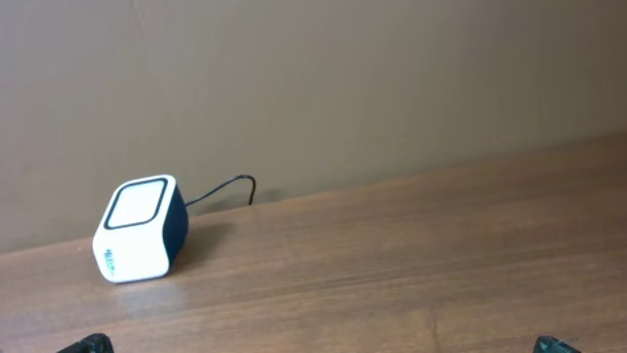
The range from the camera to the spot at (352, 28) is 55.4 cm.
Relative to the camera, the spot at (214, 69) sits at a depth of 57.7 cm.
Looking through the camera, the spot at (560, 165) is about 55.4 cm away.
